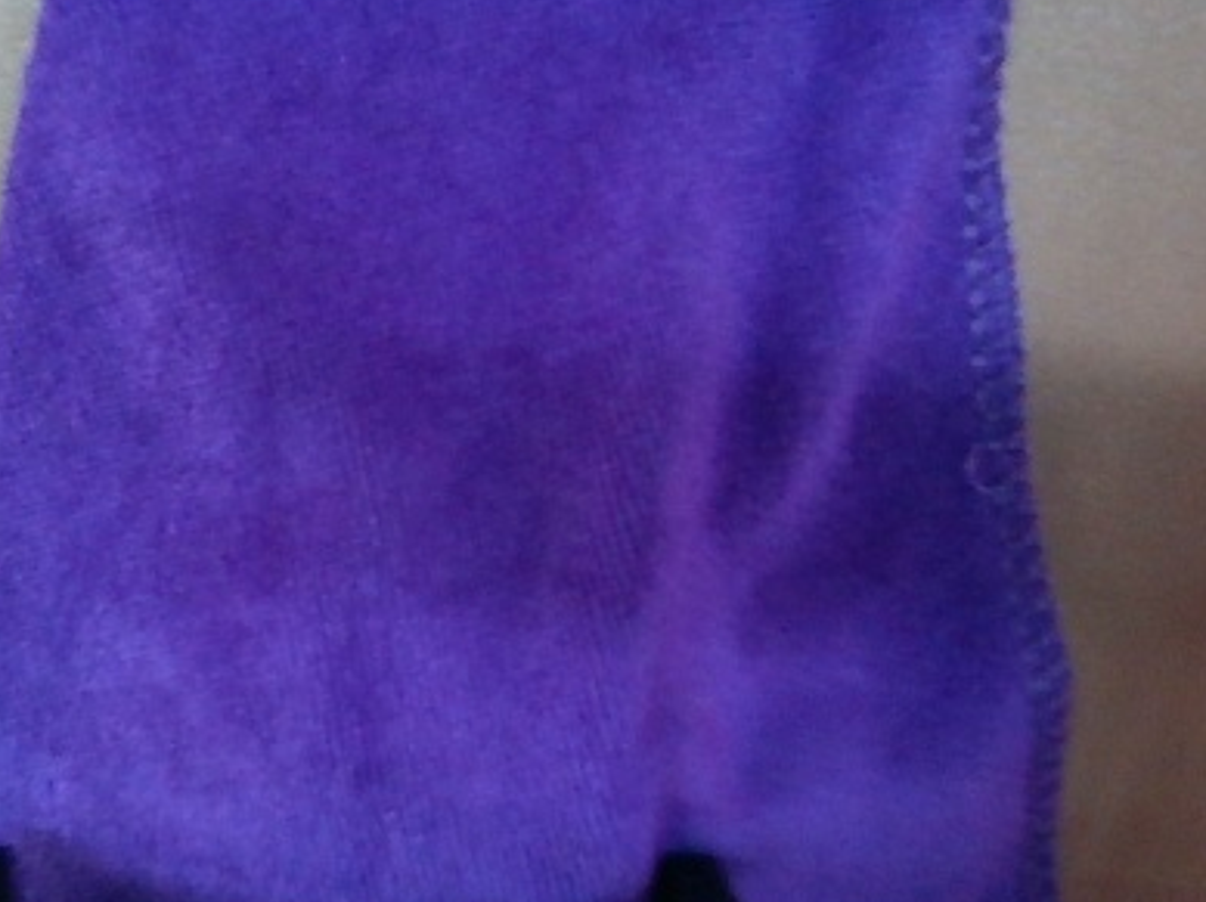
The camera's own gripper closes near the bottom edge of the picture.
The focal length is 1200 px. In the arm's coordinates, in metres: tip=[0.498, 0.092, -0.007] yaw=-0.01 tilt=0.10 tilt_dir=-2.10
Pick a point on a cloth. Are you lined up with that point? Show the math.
Cloth: pixel (482, 416)
Spot straight below the gripper: (347, 887)
Gap right in the image ≈ 0.018 m
Gap up in the image ≈ 0.068 m
Image right, in the arm's axes = (cos(yaw), sin(yaw)) = (cos(-0.01), sin(-0.01)) = (1.000, -0.010)
Image up, in the arm's axes = (-sin(yaw), cos(yaw)) = (0.010, 1.000)
Move = gap right × image right + gap up × image up = 0.018 × (1.000, -0.010) + 0.068 × (0.010, 1.000) = (0.019, 0.068) m
Target = tip + move = (0.498, 0.092) + (0.019, 0.068) = (0.517, 0.160) m
Length of the move = √(0.019² + 0.068²) = 0.071 m
Lined up (within 0.02 m)? 0.071 ≥ 0.02, so no
